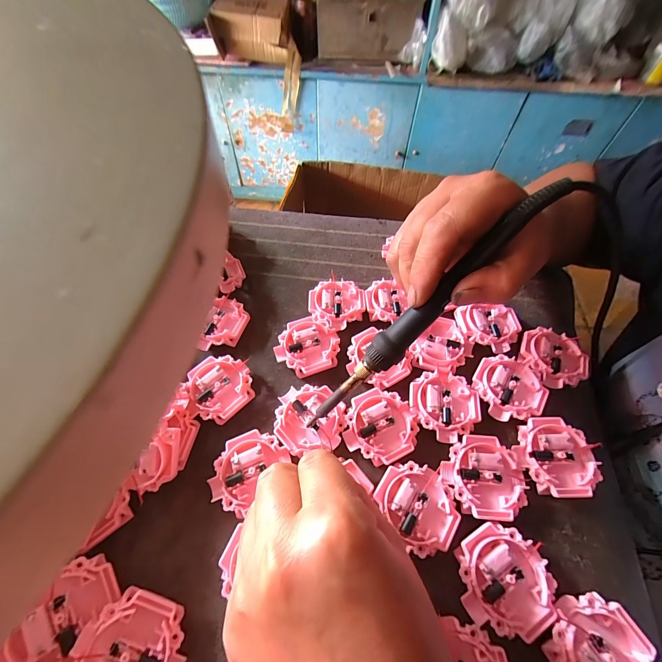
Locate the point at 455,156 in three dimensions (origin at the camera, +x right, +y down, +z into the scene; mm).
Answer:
(474, -662, 1195)

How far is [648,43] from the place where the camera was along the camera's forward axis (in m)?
1.004

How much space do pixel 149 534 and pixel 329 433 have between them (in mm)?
137

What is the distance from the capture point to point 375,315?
28.9cm

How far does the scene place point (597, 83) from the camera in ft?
3.208

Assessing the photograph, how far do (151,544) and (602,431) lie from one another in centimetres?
38.2

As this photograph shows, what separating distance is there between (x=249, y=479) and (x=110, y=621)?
0.313 ft

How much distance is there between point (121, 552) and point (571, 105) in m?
1.511

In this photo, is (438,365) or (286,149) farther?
(286,149)

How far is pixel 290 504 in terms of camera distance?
134 millimetres

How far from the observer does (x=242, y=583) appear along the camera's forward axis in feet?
0.399

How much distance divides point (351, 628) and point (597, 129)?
1.538 meters

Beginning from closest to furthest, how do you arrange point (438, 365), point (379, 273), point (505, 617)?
point (505, 617), point (438, 365), point (379, 273)

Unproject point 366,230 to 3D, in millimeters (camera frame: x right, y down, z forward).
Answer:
(42, -118, 367)

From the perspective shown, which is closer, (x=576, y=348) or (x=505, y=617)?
(x=505, y=617)

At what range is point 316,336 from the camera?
27.4 cm

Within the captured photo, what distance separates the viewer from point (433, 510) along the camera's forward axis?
21.1 centimetres

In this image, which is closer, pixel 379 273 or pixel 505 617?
pixel 505 617

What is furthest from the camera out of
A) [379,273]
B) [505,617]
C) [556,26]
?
[556,26]

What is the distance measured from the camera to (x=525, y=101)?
1021 millimetres

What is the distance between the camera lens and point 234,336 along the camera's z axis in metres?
0.278

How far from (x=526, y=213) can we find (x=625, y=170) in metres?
0.206

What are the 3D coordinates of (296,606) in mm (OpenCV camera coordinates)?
(-12, 94, 107)
